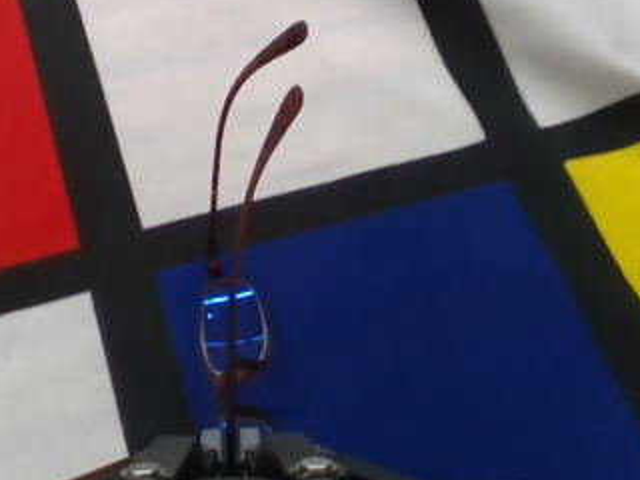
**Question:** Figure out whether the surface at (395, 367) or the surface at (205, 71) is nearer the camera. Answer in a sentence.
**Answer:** Comparing the surface at (205, 71) and the surface at (395, 367), the smaller distance from the camera belongs to the surface at (395, 367).

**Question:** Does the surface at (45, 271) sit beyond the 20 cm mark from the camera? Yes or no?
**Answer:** Yes

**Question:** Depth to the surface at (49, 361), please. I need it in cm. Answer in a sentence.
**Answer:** From the lens, the surface at (49, 361) is about 34.0 cm away.

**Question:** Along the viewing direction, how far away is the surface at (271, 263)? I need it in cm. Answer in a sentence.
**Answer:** As far as I can tell, the surface at (271, 263) is 36.9 cm from the camera.

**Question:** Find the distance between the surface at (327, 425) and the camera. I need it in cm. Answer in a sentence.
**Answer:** Along the camera's viewing axis, the surface at (327, 425) is 33.9 cm out.

